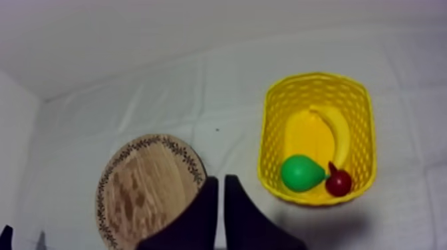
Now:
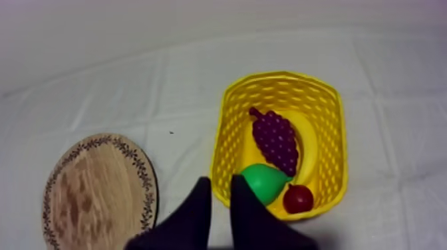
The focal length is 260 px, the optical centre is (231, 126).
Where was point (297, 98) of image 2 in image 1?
[330, 95]
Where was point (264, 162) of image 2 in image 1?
[303, 153]
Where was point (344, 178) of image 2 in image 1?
[374, 166]
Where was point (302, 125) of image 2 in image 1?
[335, 118]
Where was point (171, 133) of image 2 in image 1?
[217, 130]
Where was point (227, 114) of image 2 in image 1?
[270, 112]
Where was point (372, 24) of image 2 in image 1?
[395, 16]
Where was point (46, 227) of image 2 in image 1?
[101, 224]
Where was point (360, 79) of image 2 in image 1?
[387, 72]
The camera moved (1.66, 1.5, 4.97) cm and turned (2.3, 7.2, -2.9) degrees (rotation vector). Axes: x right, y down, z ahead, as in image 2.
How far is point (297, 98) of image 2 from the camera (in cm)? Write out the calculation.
In image 1: (330, 95)
Lens distortion: too large to triangulate
Estimated depth ≈ 43.3 cm
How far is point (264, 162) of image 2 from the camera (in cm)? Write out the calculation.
In image 1: (303, 153)
Lens distortion: small
With the camera's turn undone = (303, 153) rotated by (-2.3, -7.2, 2.9) degrees = (267, 165)
Shift in x = 267 - 264 = 3 px, too small to triangulate
Estimated depth ≈ 43.0 cm
